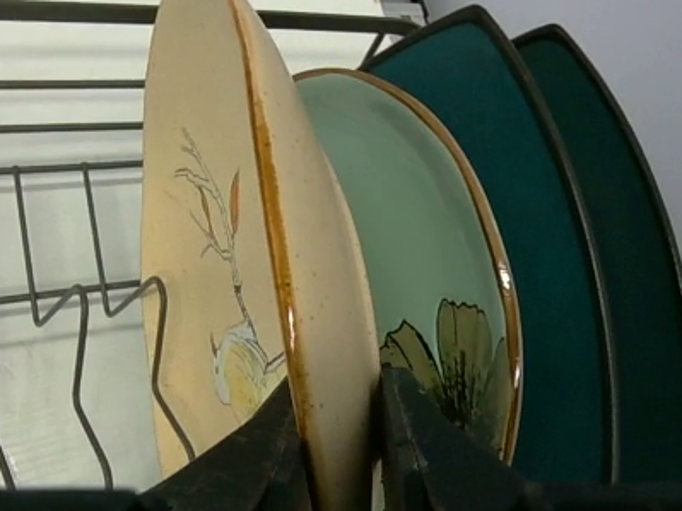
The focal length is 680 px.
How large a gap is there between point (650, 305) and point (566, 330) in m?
0.029

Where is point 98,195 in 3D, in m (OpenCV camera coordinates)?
(-0.123, -0.030, 0.344)

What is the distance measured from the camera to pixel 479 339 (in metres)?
0.190

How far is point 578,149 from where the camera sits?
0.212 metres

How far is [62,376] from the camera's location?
309mm

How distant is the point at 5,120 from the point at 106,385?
0.144 meters

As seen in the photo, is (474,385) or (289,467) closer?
(289,467)

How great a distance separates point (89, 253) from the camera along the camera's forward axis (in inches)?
13.11

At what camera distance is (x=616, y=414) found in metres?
0.183

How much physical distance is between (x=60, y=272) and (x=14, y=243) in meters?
0.025

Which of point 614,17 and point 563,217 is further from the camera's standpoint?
point 614,17

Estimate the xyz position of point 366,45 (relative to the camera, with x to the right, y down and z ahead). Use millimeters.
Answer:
(17, -136, 442)

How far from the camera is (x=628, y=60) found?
1.206ft

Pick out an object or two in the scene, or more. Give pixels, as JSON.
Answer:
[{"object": "cream floral ceramic plate", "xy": [255, 221]}]

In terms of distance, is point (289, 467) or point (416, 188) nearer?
point (289, 467)

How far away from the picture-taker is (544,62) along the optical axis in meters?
0.228

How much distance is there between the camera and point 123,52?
14.83 inches

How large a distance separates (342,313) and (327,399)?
1.6 centimetres
